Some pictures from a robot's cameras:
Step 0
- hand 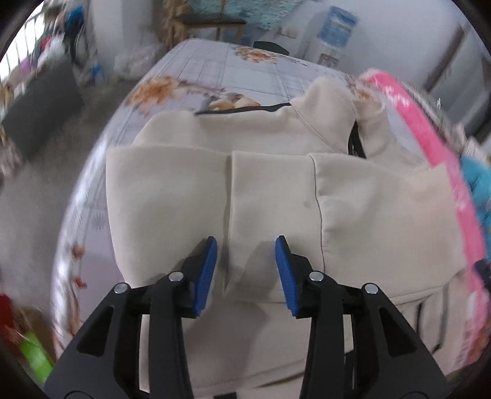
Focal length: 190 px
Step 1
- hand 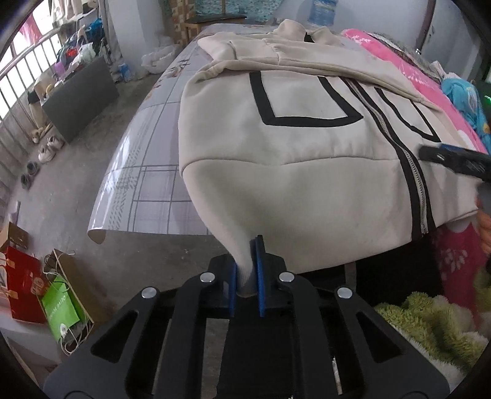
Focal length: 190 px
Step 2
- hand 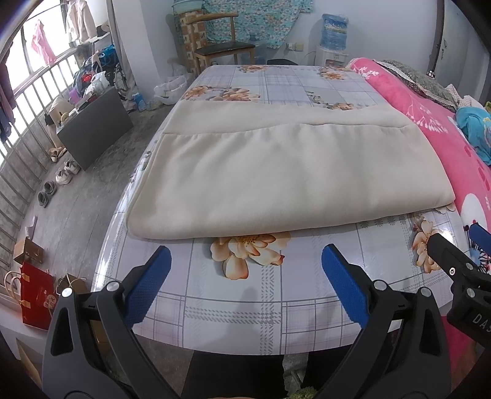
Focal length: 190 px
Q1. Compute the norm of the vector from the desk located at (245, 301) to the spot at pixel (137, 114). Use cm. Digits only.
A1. 175.4

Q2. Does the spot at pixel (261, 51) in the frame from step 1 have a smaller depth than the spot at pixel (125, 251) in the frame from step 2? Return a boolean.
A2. False

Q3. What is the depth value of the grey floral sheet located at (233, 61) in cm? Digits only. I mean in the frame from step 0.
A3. 27.8

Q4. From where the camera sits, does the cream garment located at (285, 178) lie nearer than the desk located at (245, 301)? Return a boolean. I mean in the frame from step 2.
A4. False

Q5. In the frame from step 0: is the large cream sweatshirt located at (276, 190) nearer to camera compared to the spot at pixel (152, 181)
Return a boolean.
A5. False

